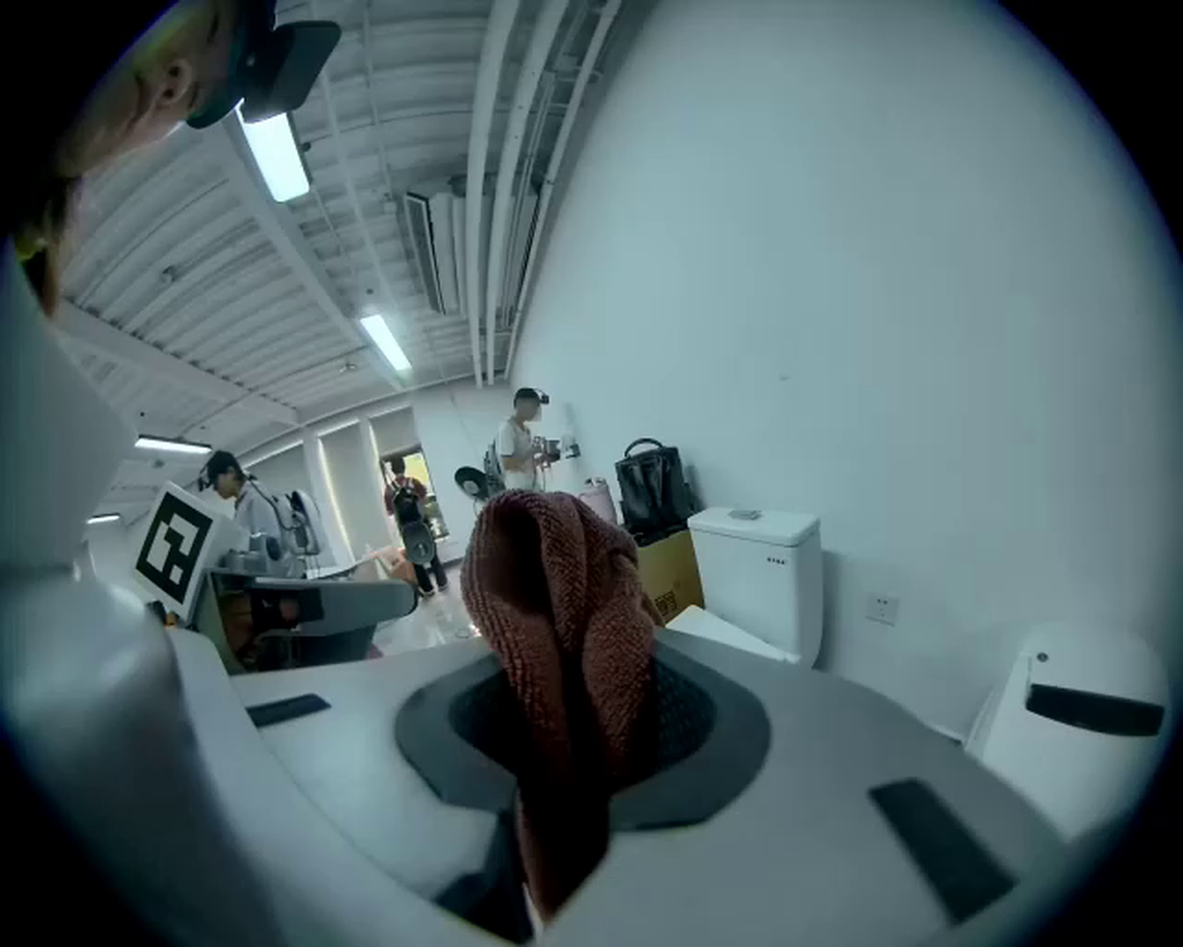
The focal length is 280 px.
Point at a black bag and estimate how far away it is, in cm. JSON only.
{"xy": [655, 494], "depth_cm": 97.4}
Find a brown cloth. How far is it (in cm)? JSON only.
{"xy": [557, 596], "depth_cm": 7.7}
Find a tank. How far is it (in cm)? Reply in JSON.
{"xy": [758, 557], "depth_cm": 60.2}
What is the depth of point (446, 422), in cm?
366.9
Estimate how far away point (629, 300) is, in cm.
109.4
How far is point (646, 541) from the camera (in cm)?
92.1
